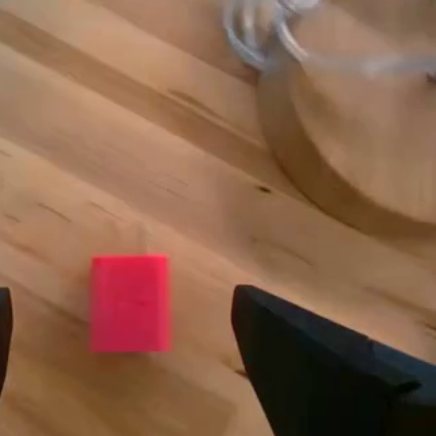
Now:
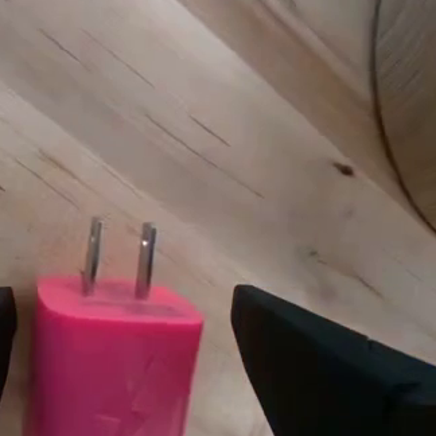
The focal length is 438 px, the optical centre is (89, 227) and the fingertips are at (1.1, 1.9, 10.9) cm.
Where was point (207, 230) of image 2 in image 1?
[186, 231]
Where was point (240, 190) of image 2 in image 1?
[200, 208]
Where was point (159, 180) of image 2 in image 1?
[153, 207]
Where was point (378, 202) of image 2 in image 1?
[289, 204]
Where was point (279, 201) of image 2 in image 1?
[226, 211]
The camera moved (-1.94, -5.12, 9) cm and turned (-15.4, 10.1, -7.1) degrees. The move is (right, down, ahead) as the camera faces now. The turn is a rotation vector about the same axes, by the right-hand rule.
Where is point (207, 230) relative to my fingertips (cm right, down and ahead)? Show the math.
Same point in image 1: (186, 231)
Lens distortion: small
With the camera's turn undone = (186, 231) rotated by (15.4, -10.1, 7.1) degrees = (115, 119)
Shift in y = 119 − 230 = -111 px
Pixels from centre = 119 − 227 = -108 px
Depth = (focal length × move down − pixels from centre × move ahead) ÷ shift = (438 × (-5.12) − (-108) × 9) ÷ (-111) = (-2242.56 − (-972)) ÷ (-111) = -1270.56 ÷ (-111) = 11.4 cm
Right of the camera = (x − centre x) × depth ÷ focal length = (207 − 89) × 11.4 ÷ 438 = 3.1 cm
Down from the camera = (y − centre y) × depth ÷ focal length = (230 − 227) × 11.4 ÷ 438 = 0.1 cm
Offset = (right, down, depth) − fingertips = (3.1, 0.1, 11.4) − (1.1, 1.9, 10.9) = (2.0, -1.8, 0.5) cm
Between the fingers? maybe
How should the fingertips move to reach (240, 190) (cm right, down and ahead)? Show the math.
Same point in image 1: (200, 208)
Lens distortion: small
With the camera's turn undone = (200, 208) rotated by (15.4, -10.1, 7.1) degrees = (132, 98)
Shift in x = 132 − 240 = -108 px
Pixels from centre = 132 − 89 = 43 px
Depth = (focal length × move right − pixels from centre × move ahead) ÷ shift = (438 × (-1.94) − 43 × 9) ÷ (-108) = (-849.72 − 387) ÷ (-108) = -1236.72 ÷ (-108) = 11.5 cm
Right of the camera = (x − centre x) × depth ÷ focal length = (240 − 89) × 11.5 ÷ 438 = 4.0 cm
Down from the camera = (y − centre y) × depth ÷ focal length = (190 − 227) × 11.5 ÷ 438 = -1.0 cm
Offset = (right, down, depth) − fingertips = (4.0, -1.0, 11.5) − (1.1, 1.9, 10.9) = (2.9, -2.9, 0.6) cm
Between the fingers? no
